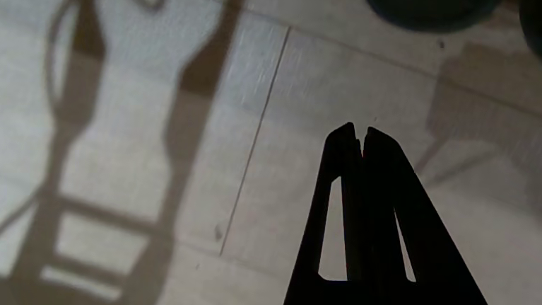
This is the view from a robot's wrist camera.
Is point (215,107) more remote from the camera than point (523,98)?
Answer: Yes.
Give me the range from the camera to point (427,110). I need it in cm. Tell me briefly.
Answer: The distance from the camera to point (427,110) is 32.0 cm.
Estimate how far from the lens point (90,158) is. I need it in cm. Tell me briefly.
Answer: Relative to the camera, point (90,158) sits at a depth of 38.8 cm.
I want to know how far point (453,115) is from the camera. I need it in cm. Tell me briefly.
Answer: The estimated depth of point (453,115) from the camera is 31.7 cm.
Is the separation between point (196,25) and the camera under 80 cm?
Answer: Yes.
